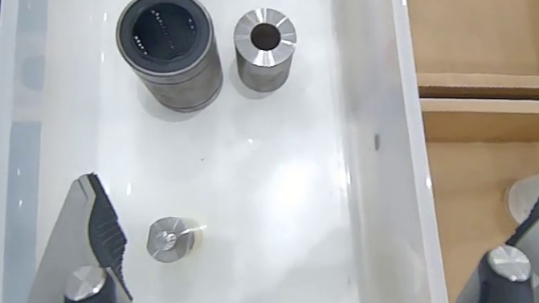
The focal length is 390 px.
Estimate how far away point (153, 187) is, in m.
0.257
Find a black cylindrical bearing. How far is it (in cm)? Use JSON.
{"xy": [165, 34], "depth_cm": 23.7}
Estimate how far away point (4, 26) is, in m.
0.167
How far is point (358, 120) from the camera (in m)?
0.267
